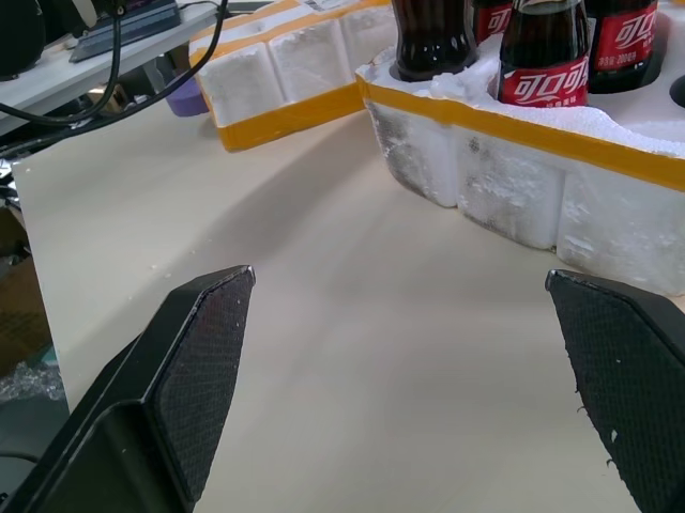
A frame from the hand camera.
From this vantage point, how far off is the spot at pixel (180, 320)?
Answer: Its depth is about 2.7 inches.
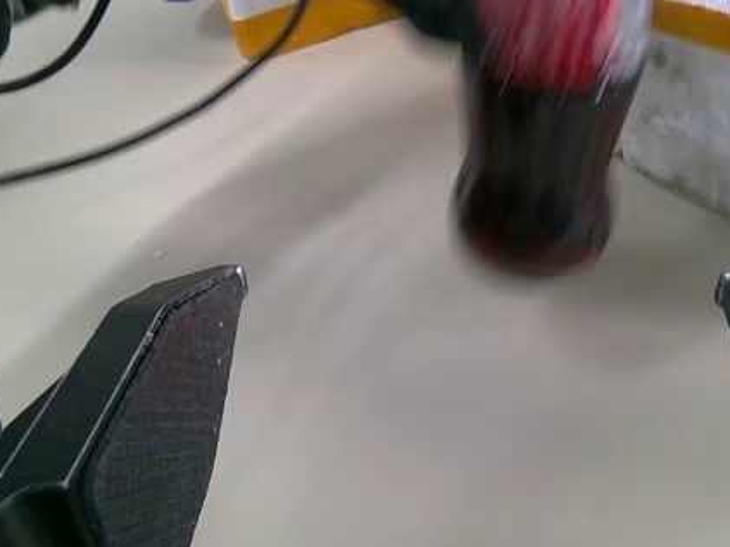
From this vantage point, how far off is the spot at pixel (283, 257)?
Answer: Its depth is about 13.7 inches.
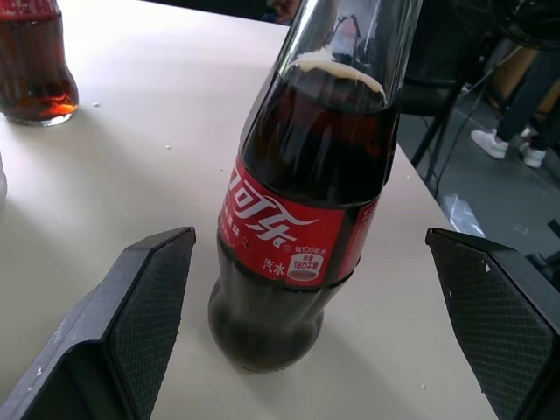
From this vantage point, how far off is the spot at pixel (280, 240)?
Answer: Its depth is about 4.1 inches.
